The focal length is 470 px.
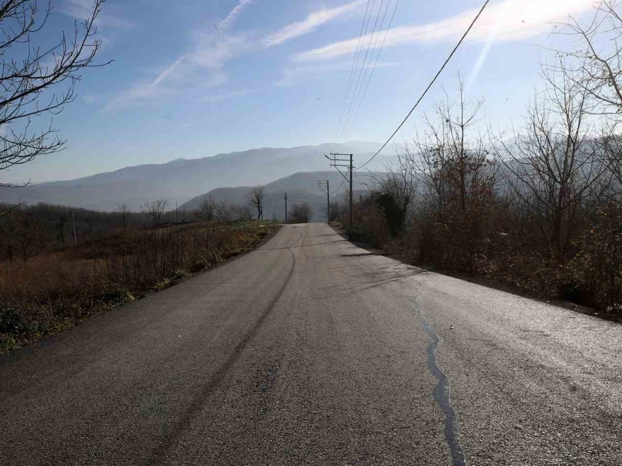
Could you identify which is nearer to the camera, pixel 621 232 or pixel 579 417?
pixel 579 417

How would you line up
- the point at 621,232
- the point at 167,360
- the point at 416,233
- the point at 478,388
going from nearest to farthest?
the point at 478,388 → the point at 167,360 → the point at 621,232 → the point at 416,233

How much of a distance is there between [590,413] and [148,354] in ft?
14.3

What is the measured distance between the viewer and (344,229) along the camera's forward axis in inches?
2091

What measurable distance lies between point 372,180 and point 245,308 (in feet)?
130

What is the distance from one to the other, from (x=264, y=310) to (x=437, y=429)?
507cm

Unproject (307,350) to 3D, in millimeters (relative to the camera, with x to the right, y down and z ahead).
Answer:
(-42, 1352, 5492)

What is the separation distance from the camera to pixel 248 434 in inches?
131

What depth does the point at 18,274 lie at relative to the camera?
20.4m

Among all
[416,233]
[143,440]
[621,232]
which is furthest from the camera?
[416,233]

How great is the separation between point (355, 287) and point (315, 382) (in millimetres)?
6653

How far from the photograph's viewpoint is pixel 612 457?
2.91 m

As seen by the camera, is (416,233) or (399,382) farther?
(416,233)

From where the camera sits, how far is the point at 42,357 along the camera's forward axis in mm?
5616

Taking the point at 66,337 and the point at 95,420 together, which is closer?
the point at 95,420

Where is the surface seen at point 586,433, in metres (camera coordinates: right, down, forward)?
(1.82, 1.33, 3.24)

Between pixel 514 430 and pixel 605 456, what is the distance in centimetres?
52

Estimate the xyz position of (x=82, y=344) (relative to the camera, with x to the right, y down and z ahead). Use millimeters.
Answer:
(-3033, 1486, 6188)

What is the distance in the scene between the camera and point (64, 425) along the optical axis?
3.50 m

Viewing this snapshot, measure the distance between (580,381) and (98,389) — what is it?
4307mm

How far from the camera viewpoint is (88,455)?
3044 millimetres

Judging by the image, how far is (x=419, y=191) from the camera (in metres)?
35.4

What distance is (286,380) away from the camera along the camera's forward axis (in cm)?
445
